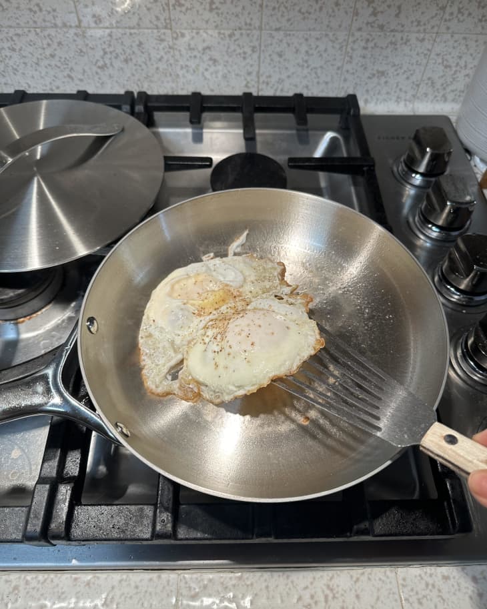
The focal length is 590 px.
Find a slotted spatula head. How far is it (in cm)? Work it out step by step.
Position in the image: (360, 393)
Endpoints: (304, 364), (427, 429)
Apparent span = √((427 − 304)² + (429 − 364)²) = 139 px
Real span ≈ 10.6 cm
Depth = focal length × real span ÷ apparent span = 590 × 10.6 ÷ 139 = 45.0 cm
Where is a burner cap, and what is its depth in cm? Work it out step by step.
Position in the image: (247, 172)
Endpoints: (211, 173), (285, 171)
Apparent span = √((285 − 211)² + (173 − 171)²) = 74 px
Real span ≈ 7.7 cm
Depth = focal length × real span ÷ apparent span = 590 × 7.7 ÷ 74 = 61.4 cm
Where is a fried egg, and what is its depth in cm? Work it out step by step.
Position in the image: (224, 329)
Endpoints: (140, 352), (308, 305)
Apparent span = √((308 − 140)² + (352 − 305)²) = 174 px
Real span ≈ 14.6 cm
Depth = focal length × real span ÷ apparent span = 590 × 14.6 ÷ 174 = 49.5 cm
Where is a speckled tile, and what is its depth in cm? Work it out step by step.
Position in the image: (291, 589)
Endpoints: (179, 591), (395, 589)
Apparent span = √((395 − 179)² + (591 − 589)²) = 216 px
Real span ≈ 15.9 cm
Depth = focal length × real span ÷ apparent span = 590 × 15.9 ÷ 216 = 43.4 cm
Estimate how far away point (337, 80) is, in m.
0.695
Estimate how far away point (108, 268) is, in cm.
51.7
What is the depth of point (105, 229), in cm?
53.8
